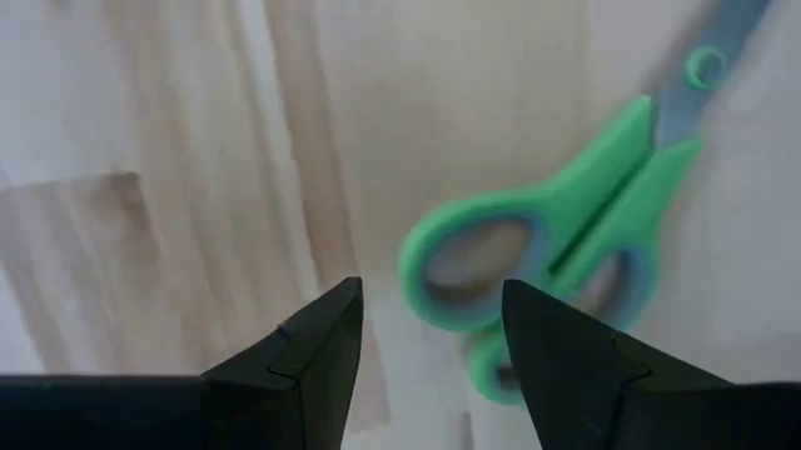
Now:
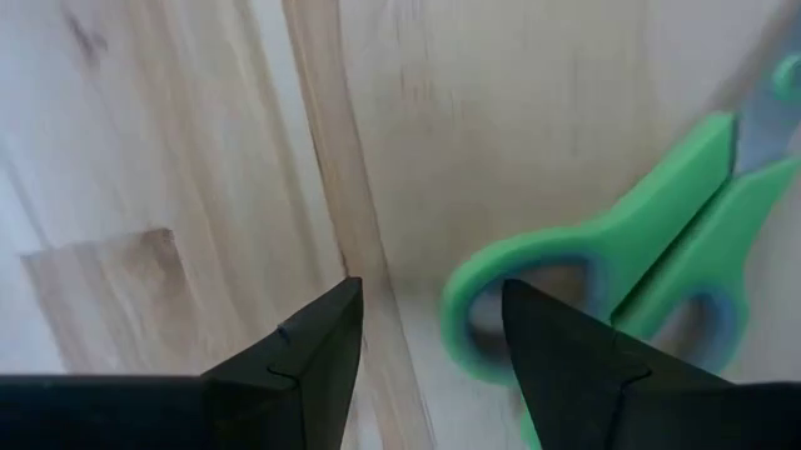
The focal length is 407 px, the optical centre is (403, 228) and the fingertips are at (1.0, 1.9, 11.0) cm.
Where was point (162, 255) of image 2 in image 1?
[126, 199]
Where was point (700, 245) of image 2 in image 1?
[623, 209]
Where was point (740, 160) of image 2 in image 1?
[658, 139]
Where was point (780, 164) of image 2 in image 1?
[685, 142]
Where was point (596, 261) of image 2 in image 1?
[538, 220]
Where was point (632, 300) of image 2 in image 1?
[568, 255]
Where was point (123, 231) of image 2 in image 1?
[88, 174]
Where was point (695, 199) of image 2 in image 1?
[617, 168]
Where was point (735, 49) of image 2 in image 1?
[655, 42]
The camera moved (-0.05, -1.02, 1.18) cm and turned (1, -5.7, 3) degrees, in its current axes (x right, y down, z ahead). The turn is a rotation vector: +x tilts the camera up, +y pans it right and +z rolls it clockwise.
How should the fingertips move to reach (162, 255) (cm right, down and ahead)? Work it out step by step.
In image 1: (126, 199)
Lens distortion: small
With the camera's turn undone = (126, 199) rotated by (-1, 5.7, -3) degrees = (181, 220)
Disparity in y = 220 - 255 = -35 px
Pixels from centre = 220 - 228 = -8 px
Depth = (focal length * move down - pixels from centre * move ahead) / disparity = (407 * (-1.02) - (-8) * 1.18) / (-35) = (-415.14 - (-9.44)) / (-35) = -405.7 / (-35) = 11.6 cm
Right of the camera = (x - centre x) * depth / focal length = (162 - 403) * 11.6 / 407 = -6.9 cm
Down from the camera = (y - centre y) * depth / focal length = (255 - 228) * 11.6 / 407 = 0.8 cm
From the fingertips = (right, down, depth) - fingertips = (-6.9, 0.8, 11.6) - (1.0, 1.9, 11.0) = (-7.9, -1.1, 0.6) cm
Would closing now pinch that exact spot? no
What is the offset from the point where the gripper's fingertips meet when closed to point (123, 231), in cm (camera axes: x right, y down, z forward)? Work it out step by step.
In image 1: (88, 174)
Lens distortion: small
With the camera's turn undone = (88, 174) rotated by (-1, 5.7, -3) degrees = (147, 199)
Disparity in y = 199 - 231 = -32 px
Pixels from centre = 199 - 228 = -29 px
Depth = (focal length * move down - pixels from centre * move ahead) / disparity = (407 * (-1.02) - (-29) * 1.18) / (-32) = (-415.14 - (-34.22)) / (-32) = -380.92 / (-32) = 11.9 cm
Right of the camera = (x - centre x) * depth / focal length = (123 - 403) * 11.9 / 407 = -8.2 cm
Down from the camera = (y - centre y) * depth / focal length = (231 - 228) * 11.9 / 407 = 0.1 cm
From the fingertips = (right, down, depth) - fingertips = (-8.2, 0.1, 11.9) - (1.0, 1.9, 11.0) = (-9.2, -1.8, 0.9) cm
Would closing now pinch that exact spot? no
